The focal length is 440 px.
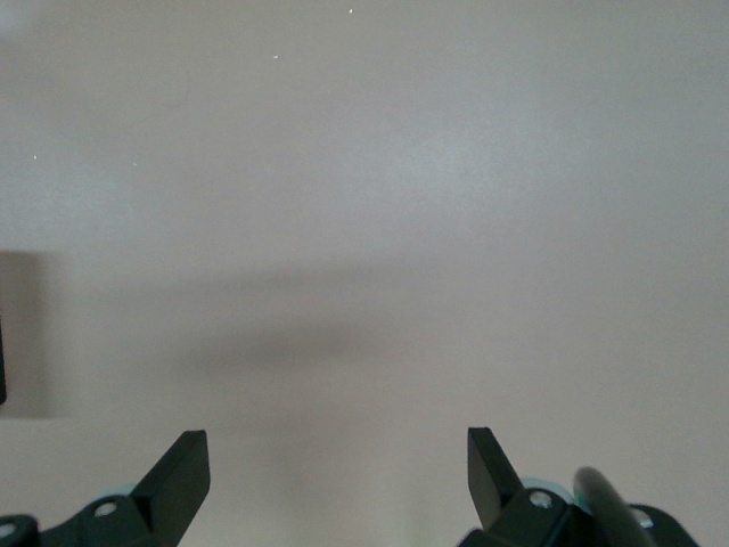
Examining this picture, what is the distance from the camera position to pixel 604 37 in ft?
1.87

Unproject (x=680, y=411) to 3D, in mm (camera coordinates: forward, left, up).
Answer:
(638, -457, -200)

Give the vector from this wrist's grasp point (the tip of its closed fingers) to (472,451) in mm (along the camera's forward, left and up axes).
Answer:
(-15, -46, 0)

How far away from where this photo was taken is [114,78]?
59.5cm

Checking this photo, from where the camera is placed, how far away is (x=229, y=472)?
67.2 cm

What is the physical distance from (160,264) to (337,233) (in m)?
0.26

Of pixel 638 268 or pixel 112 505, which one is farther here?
pixel 638 268

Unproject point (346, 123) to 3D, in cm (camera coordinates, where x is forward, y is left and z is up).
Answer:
(59.5, 2.8, 20.5)

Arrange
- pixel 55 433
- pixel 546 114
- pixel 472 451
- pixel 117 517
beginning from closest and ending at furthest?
pixel 117 517 → pixel 472 451 → pixel 546 114 → pixel 55 433

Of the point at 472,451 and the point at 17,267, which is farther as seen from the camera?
the point at 17,267

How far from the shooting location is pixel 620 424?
64.3 centimetres

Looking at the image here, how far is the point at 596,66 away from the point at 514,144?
0.14 metres

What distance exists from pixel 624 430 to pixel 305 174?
1.944 feet

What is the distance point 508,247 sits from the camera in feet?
2.01

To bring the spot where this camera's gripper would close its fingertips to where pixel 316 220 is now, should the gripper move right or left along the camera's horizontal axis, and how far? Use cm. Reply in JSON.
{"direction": "left", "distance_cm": 6.1}

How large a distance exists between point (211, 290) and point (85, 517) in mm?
556

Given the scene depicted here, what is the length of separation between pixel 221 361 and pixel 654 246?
2.087 ft

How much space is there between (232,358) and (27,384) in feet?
1.05

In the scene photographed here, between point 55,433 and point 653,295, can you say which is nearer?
point 653,295

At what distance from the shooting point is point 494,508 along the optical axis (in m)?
0.12

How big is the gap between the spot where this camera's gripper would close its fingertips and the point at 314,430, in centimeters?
52.8

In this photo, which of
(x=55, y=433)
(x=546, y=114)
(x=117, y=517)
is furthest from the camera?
(x=55, y=433)

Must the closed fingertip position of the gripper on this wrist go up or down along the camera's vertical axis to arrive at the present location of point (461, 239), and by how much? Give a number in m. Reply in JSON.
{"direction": "up", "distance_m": 0.109}

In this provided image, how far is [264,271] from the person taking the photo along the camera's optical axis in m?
0.63

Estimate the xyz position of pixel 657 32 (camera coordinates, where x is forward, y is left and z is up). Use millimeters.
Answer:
(567, -377, 315)

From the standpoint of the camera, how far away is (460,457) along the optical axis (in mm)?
657

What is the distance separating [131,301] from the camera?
25.15 inches
